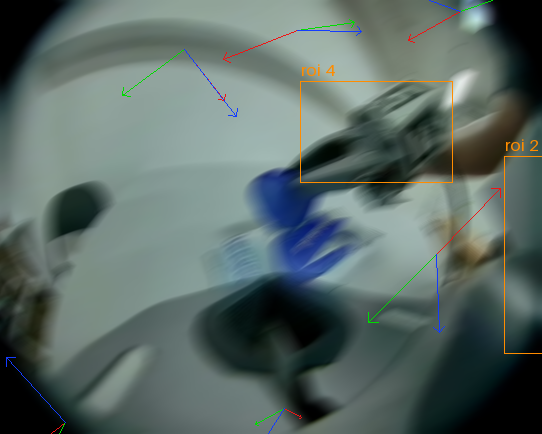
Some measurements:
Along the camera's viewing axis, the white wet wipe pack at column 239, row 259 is 12.9 cm out.
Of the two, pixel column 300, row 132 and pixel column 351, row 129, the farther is pixel column 300, row 132.
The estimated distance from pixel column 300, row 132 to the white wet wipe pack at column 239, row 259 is 115.5 cm.
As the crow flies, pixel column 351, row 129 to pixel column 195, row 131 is 73.4 cm.
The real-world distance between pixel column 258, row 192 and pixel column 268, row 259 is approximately 7.4 cm.
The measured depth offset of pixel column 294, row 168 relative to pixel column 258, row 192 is 3.5 cm.
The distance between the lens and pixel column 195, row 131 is 55.5 cm.
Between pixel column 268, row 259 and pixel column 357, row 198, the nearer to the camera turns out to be pixel column 268, row 259.
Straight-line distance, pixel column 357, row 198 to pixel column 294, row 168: 37.6 cm.
